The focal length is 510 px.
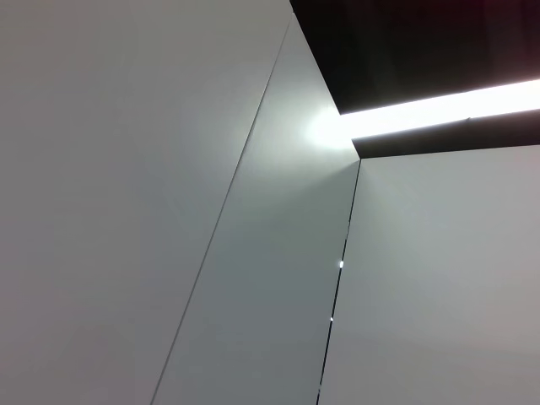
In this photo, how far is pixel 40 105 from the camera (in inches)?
16.95

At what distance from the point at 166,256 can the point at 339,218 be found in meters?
0.58

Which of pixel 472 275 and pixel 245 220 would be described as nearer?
pixel 245 220

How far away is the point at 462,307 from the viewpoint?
896 millimetres

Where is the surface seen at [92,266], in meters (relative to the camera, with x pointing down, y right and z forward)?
(0.056, -0.156, 0.470)

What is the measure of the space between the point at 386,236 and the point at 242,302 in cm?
46.6

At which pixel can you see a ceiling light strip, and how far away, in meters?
(439, 109), 2.542 meters

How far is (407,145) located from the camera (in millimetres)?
2945

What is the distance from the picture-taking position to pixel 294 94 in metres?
0.90

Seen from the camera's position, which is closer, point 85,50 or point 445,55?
point 85,50

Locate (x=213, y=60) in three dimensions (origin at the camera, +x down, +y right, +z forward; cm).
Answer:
(-18.8, -6.6, 67.2)

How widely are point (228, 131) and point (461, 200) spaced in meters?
0.56

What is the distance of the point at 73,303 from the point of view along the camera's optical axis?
448 mm

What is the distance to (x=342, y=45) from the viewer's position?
232.5cm

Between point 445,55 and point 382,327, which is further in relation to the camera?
point 445,55

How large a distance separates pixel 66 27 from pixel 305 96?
21.35 inches

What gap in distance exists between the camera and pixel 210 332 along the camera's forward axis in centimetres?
62.8

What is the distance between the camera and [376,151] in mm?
3087
